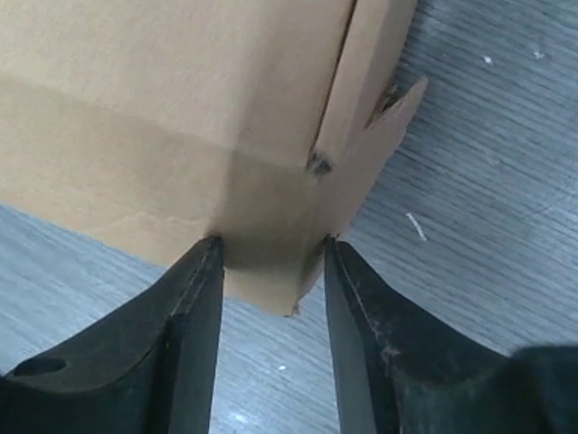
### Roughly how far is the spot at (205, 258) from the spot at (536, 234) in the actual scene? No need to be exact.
4 inches

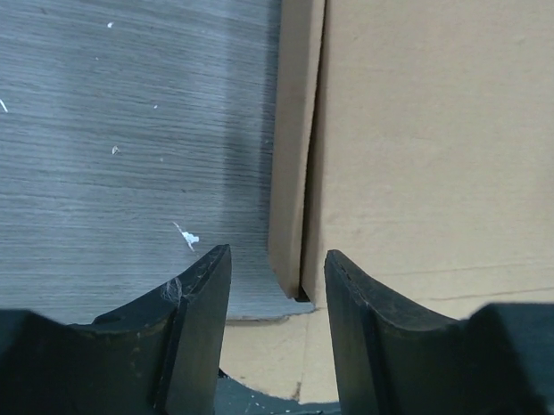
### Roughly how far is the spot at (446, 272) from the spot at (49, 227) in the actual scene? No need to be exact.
9 inches

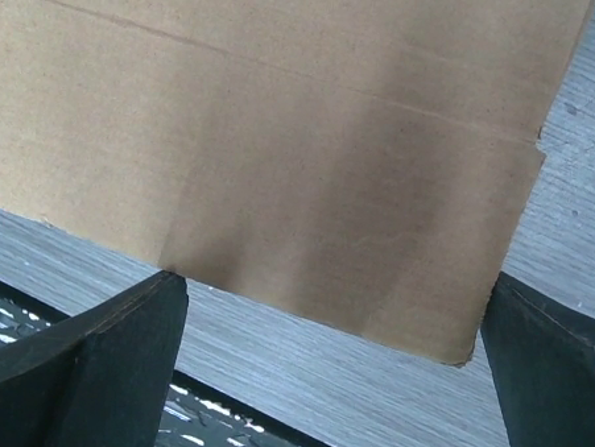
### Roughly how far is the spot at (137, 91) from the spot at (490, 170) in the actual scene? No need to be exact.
3 inches

